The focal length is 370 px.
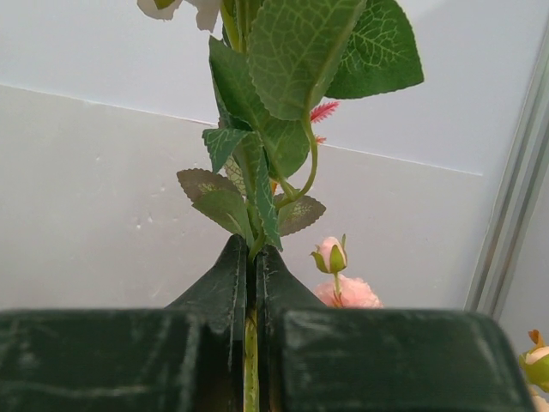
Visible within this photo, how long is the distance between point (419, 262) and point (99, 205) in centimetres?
39.9

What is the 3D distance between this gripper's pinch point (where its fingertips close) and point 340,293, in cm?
20.9

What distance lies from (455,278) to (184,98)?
0.421 metres

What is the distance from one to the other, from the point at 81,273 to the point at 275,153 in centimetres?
37.1

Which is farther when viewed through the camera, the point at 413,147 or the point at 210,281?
the point at 413,147

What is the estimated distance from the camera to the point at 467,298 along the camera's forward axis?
0.519m

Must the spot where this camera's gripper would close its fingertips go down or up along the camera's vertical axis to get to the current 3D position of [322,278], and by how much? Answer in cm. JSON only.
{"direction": "down", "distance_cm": 7.3}

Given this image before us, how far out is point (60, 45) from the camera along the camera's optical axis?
35.5 centimetres

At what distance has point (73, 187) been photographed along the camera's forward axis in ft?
1.254

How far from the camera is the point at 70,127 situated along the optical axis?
37.1 cm

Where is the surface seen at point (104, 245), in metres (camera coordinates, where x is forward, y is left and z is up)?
(0.401, 0.188, -0.043)

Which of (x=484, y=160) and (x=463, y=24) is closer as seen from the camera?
(x=463, y=24)

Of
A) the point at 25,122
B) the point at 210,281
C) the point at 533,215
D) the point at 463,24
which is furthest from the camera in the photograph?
the point at 533,215

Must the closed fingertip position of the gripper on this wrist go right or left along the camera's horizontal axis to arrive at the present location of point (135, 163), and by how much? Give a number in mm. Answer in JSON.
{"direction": "left", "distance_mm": 141}

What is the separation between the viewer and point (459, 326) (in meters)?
0.034

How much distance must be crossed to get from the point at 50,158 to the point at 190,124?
5.82 inches

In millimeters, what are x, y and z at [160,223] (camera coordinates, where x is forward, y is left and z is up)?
(411, 128, -20)

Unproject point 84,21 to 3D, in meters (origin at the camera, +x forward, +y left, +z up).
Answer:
(0.356, 0.188, 0.183)

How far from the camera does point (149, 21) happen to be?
0.370m

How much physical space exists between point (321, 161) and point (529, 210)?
0.279 metres

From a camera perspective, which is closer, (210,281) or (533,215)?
(210,281)

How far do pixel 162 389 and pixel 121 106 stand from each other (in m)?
0.398

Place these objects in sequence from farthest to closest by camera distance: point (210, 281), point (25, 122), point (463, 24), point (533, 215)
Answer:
point (533, 215) > point (463, 24) > point (25, 122) > point (210, 281)

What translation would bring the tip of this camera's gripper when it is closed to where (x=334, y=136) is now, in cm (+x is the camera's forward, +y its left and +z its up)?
(28.0, -7.8, 9.8)

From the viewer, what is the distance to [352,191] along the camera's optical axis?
0.449 meters

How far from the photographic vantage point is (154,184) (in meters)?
0.401

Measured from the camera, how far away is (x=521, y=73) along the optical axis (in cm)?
46.6
